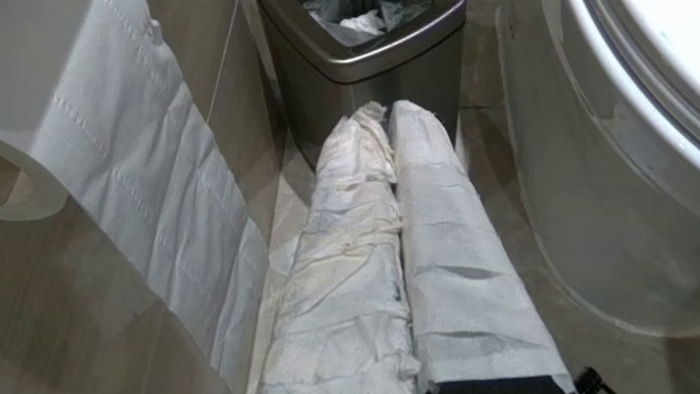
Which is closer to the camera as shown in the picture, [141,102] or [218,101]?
[141,102]

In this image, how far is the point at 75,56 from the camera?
0.748 feet

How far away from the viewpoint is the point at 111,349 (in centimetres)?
45.5

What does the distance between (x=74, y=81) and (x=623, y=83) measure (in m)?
0.35

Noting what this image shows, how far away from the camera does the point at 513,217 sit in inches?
34.35

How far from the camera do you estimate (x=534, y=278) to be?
82.3cm

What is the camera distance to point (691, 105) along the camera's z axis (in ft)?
1.29

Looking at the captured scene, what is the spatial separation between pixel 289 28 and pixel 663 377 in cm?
56.9

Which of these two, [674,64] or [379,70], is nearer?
[674,64]

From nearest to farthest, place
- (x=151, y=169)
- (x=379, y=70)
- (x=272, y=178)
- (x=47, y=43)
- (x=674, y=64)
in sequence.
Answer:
(x=47, y=43), (x=151, y=169), (x=674, y=64), (x=379, y=70), (x=272, y=178)

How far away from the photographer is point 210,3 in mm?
647

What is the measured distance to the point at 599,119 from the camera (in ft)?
1.56

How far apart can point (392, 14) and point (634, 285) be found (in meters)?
0.42

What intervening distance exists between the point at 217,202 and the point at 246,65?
0.44 meters

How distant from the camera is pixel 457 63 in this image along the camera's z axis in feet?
2.40

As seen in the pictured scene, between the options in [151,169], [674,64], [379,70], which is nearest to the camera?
[151,169]

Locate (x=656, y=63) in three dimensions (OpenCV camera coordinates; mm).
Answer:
(191, -83, 408)

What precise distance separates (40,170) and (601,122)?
0.39 m

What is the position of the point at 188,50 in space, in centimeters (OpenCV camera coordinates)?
(-14.6, -13.2, 57.5)

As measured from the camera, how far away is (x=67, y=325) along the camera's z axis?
15.67 inches

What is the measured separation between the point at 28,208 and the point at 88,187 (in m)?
0.02

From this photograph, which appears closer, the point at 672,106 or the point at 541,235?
the point at 672,106

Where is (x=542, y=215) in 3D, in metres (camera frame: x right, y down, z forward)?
(0.230, 0.022, 0.787)
